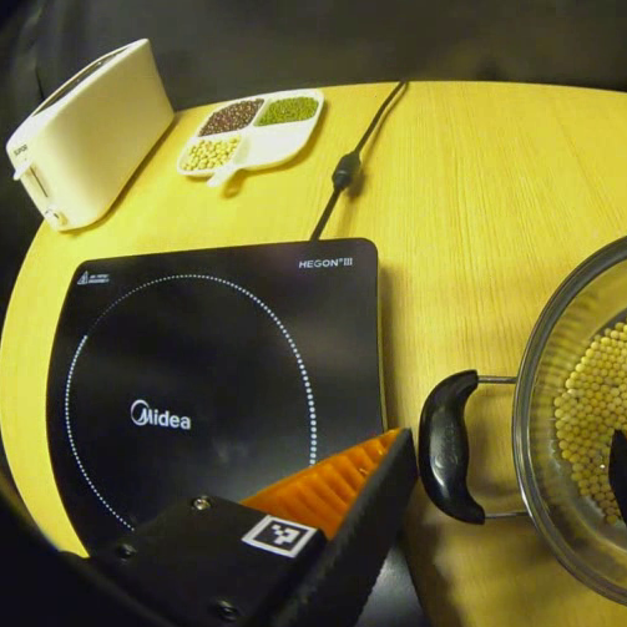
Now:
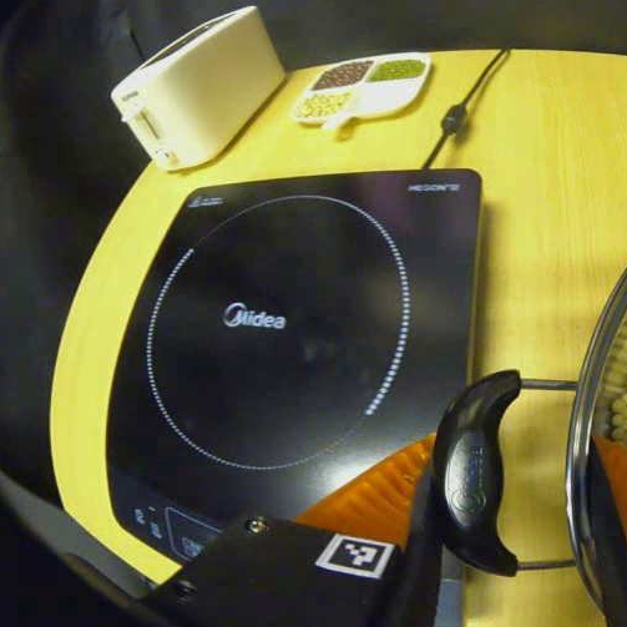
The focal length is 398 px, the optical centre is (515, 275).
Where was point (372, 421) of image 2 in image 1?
hidden
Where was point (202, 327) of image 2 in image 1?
[112, 421]
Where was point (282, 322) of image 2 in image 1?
[187, 422]
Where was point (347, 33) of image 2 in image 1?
[240, 65]
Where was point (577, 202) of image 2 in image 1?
[480, 258]
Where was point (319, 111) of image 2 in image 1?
[206, 162]
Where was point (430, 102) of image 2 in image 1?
[322, 147]
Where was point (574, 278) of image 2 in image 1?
[483, 345]
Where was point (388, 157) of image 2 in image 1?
[277, 218]
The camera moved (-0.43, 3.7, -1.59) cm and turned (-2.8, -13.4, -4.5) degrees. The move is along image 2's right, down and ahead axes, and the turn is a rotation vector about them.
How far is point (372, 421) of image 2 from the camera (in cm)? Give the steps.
Match in image 1: hidden, so can't triangulate
Depth by eye ~ 16.9 cm
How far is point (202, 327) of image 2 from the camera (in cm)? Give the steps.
Match in image 1: (112, 421)
Lens distortion: too large to triangulate
Depth by eye ~ 19.1 cm
